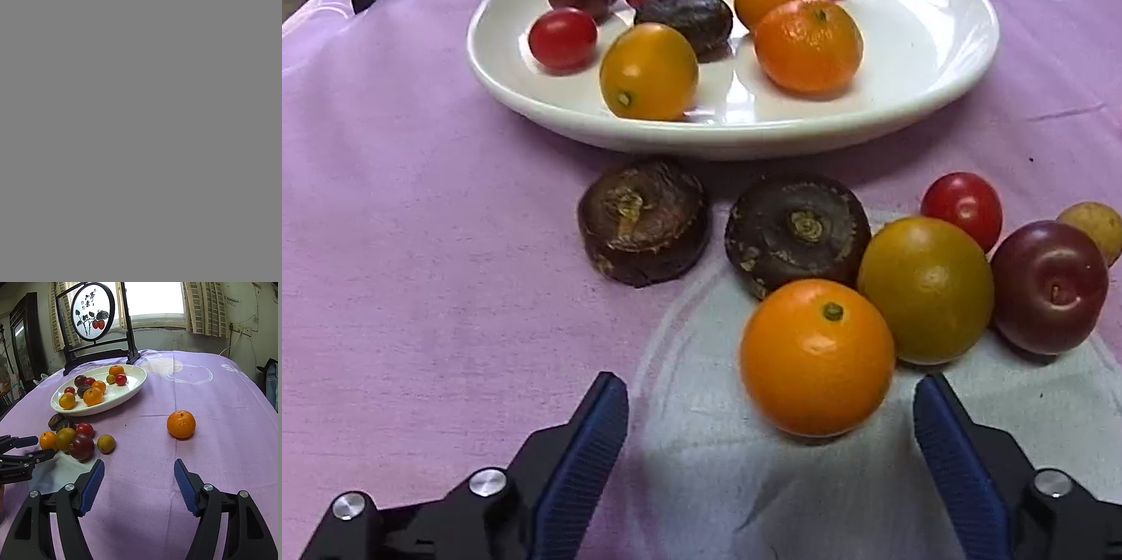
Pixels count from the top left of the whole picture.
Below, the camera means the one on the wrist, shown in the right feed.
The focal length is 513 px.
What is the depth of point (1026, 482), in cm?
7.3
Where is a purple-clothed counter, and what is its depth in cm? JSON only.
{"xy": [359, 222], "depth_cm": 16.2}
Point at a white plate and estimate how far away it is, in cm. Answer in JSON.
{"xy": [942, 54], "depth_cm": 22.0}
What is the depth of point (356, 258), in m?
0.151
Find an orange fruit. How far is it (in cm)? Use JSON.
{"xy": [817, 355], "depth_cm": 10.5}
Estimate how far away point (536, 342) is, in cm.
13.9
